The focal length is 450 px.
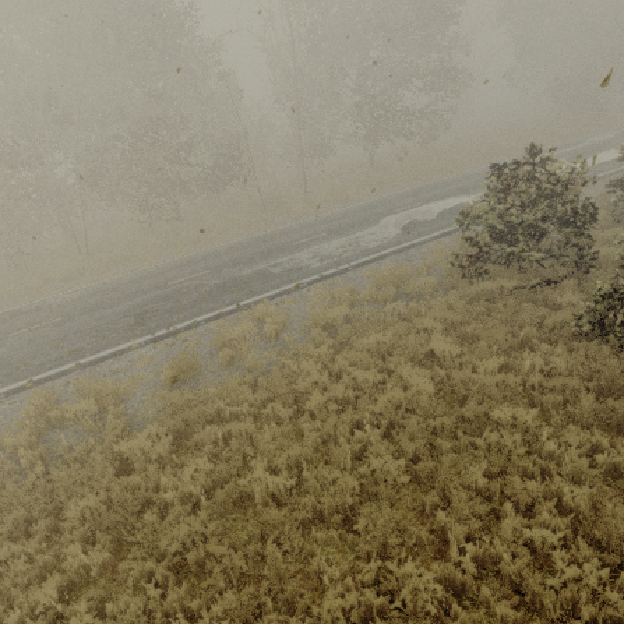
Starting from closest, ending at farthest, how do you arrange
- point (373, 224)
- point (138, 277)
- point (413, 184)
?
point (138, 277), point (373, 224), point (413, 184)

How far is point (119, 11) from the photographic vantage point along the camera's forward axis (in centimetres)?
2043

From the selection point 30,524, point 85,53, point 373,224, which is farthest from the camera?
point 85,53

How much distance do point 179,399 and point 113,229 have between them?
21069 millimetres

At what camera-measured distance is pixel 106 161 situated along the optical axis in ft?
72.8

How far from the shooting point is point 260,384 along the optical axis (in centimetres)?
897

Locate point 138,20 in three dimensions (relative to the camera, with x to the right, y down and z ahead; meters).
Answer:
(-7.66, -12.81, 19.49)

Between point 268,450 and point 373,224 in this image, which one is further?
point 373,224

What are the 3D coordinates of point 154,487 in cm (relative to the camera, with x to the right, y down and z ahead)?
(-245, 272, 669)

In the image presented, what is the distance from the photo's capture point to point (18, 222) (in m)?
20.0

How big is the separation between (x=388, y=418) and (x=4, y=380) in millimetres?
9246

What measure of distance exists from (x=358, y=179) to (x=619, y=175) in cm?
1333

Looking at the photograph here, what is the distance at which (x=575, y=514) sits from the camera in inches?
216

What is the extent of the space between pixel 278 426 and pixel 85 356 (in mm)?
6045

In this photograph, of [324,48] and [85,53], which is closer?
[85,53]

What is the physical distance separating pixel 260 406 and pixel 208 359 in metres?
2.51

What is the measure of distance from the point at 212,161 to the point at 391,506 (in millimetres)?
22738

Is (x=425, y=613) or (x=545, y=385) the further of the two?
(x=545, y=385)

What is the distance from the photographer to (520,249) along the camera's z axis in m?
10.1

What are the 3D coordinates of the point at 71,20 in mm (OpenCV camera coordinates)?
(-10680, -12907, 19428)

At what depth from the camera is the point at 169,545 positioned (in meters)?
5.48

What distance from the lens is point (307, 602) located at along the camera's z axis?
4.85 meters

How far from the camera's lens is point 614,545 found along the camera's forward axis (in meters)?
5.09
